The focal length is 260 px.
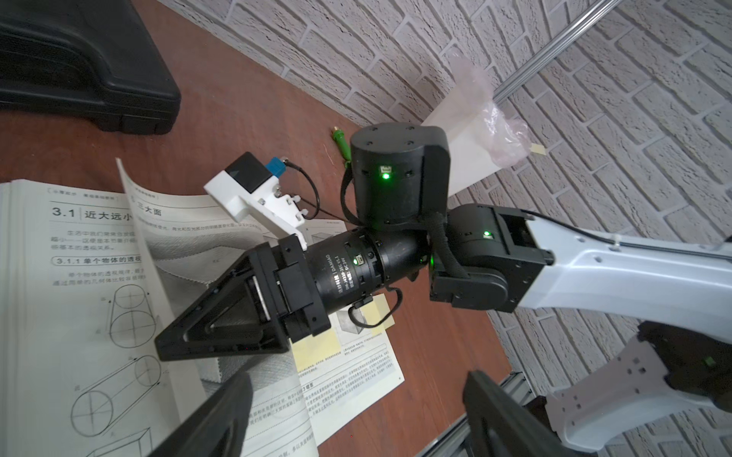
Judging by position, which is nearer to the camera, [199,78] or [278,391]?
[278,391]

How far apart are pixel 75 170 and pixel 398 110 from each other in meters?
0.705

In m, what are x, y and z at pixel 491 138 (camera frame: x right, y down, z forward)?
(0.250, -0.168, 0.491)

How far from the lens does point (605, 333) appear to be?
0.584m

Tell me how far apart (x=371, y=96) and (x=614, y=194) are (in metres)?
0.644

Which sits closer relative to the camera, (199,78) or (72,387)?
(72,387)

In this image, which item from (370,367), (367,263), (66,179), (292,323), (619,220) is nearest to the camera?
(292,323)

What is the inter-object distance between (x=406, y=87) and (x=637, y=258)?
64.9 centimetres

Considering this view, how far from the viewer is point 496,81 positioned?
763mm

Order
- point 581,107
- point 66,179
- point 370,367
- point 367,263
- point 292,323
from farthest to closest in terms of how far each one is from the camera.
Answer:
point 581,107
point 370,367
point 66,179
point 367,263
point 292,323

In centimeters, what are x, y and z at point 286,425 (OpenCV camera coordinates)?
(-7.2, 17.5, 24.5)

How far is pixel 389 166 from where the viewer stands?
0.559 feet

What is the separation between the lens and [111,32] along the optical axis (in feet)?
0.815

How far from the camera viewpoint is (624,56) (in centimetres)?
62.1

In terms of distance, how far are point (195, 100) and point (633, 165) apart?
0.897 meters

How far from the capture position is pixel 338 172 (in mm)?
524

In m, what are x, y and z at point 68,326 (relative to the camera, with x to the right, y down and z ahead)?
(-0.212, 0.064, 0.184)

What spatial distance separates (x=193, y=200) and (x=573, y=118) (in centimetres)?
88.6

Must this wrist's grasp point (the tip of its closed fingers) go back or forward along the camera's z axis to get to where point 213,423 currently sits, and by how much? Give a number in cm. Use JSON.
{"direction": "back", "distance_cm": 2.5}

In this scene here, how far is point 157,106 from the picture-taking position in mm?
273

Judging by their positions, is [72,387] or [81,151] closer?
[72,387]

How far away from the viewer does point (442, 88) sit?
733 mm

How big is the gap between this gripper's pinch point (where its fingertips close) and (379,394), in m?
0.289

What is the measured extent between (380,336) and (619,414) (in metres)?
0.314

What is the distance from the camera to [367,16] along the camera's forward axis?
0.558m

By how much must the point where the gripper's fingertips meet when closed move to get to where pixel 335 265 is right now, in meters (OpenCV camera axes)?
(-0.019, -0.027, 0.093)

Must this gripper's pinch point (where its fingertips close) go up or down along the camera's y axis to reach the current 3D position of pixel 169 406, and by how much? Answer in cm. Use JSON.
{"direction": "down", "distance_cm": 7.9}
